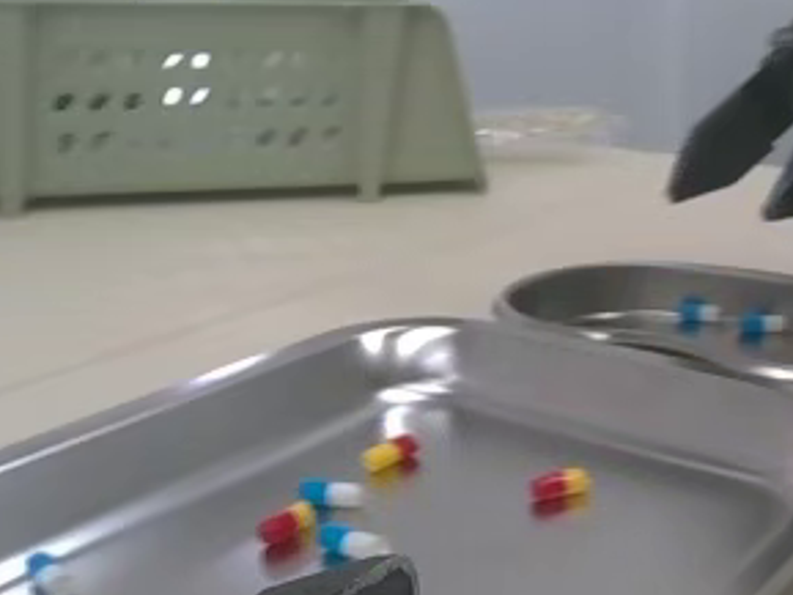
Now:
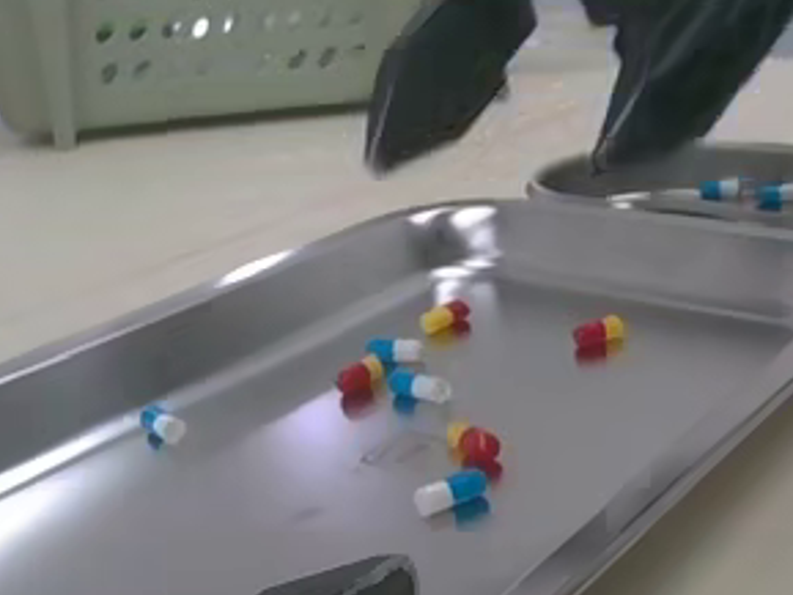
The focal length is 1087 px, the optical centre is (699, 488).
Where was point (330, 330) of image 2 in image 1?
[259, 461]
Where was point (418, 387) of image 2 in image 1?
[351, 545]
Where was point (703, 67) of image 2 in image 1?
moved
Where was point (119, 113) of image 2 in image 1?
[73, 184]
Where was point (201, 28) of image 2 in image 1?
[167, 102]
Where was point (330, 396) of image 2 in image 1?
[250, 547]
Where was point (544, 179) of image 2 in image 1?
[513, 298]
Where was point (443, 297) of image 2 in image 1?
[391, 427]
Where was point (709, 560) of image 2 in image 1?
out of view
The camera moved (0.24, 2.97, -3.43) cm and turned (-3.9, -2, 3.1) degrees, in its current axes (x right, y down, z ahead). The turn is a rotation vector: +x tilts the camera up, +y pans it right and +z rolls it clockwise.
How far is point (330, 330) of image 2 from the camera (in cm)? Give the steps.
Match in image 1: (259, 461)
Lens distortion: small
With the camera's turn undone = (259, 461) rotated by (3.9, 2, -3.1) degrees = (298, 410)
Disparity in y = 410 - 330 = 80 px
Pixels from centre = 410 - 488 = -78 px
Depth = (focal length * move down - pixels from centre * move ahead) / disparity = (1087 * 2.97 - (-78) * (-3.43)) / 80 = (3228.39 - 267.54) / 80 = 2960.85 / 80 = 37.0 cm
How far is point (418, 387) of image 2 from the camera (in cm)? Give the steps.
Match in image 1: (351, 545)
Lens distortion: small
With the camera's turn undone = (351, 545) rotated by (3.9, 2, -3.1) degrees = (395, 488)
Disparity in y = 488 - 387 = 101 px
Pixels from centre = 488 - 488 = 0 px
Depth = (focal length * move down - pixels from centre * move ahead) / disparity = (1087 * 2.97 - 0 * (-3.43)) / 101 = (3228.39 - 0) / 101 = 3228.39 / 101 = 32.0 cm
